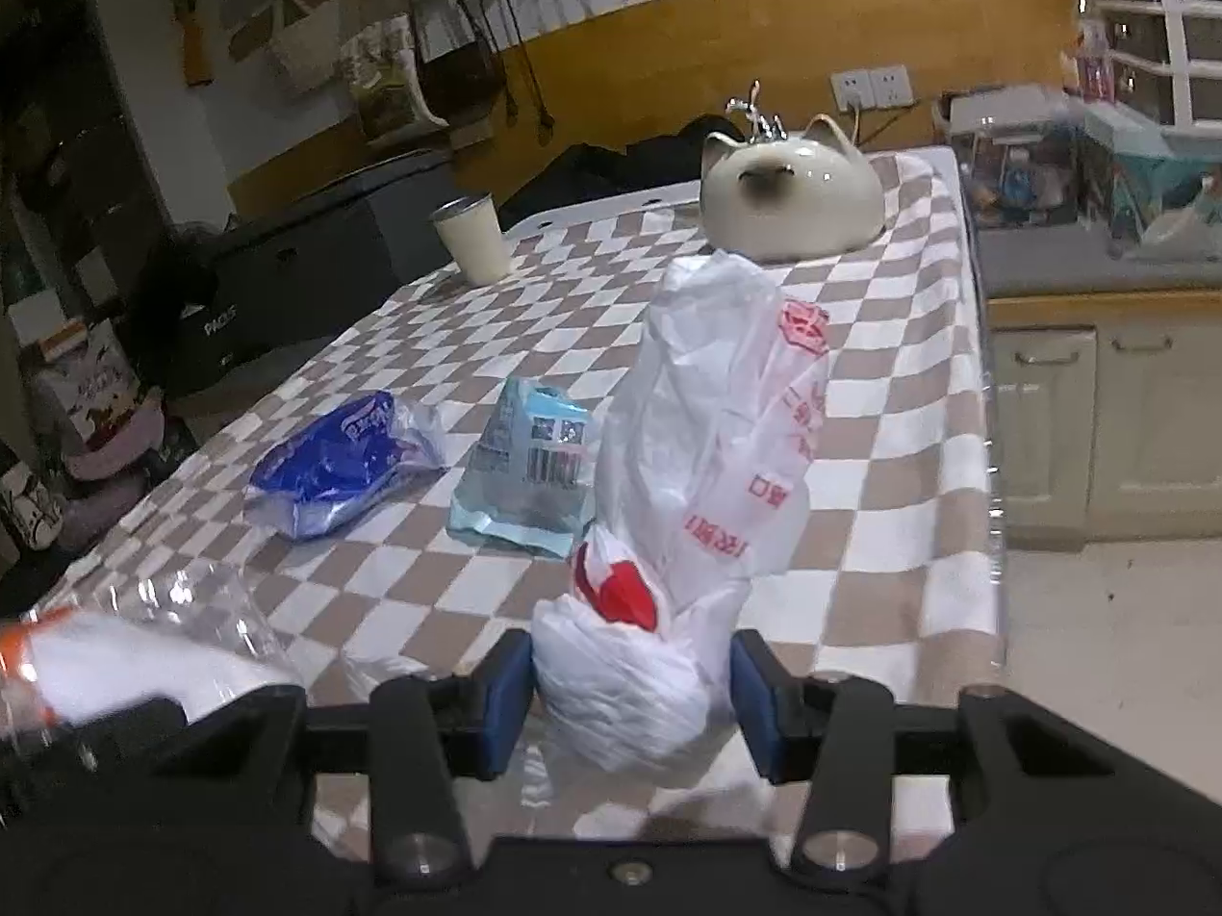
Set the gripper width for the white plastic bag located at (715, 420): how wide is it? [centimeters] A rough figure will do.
4 cm
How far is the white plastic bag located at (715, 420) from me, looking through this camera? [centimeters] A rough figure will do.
13 cm
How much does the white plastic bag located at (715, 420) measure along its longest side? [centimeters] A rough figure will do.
9 cm
